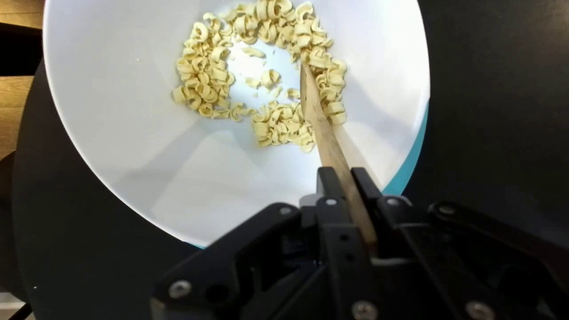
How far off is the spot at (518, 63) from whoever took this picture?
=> It's about 39.5 centimeters away.
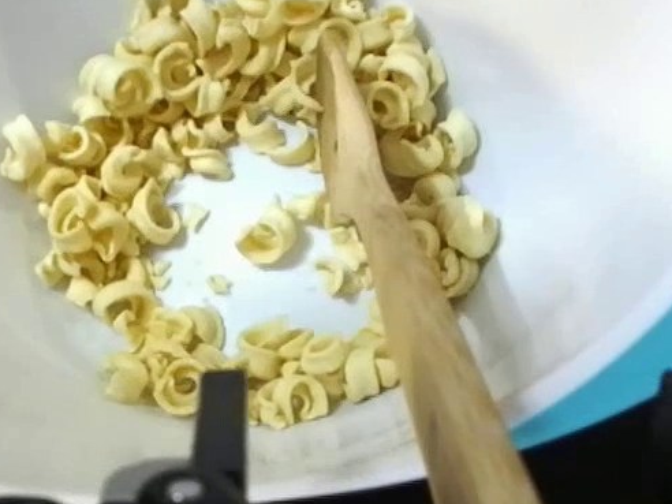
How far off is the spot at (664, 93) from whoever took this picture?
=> It's about 27.6 centimeters away.
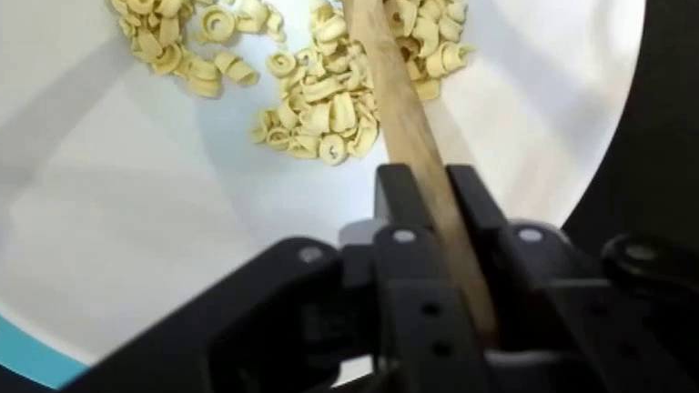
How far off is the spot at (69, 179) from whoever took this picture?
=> It's about 30.7 centimeters away.
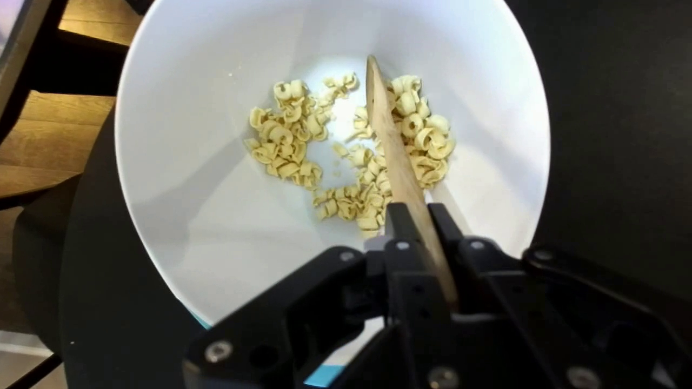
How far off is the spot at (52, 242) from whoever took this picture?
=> It's about 79.8 centimeters away.
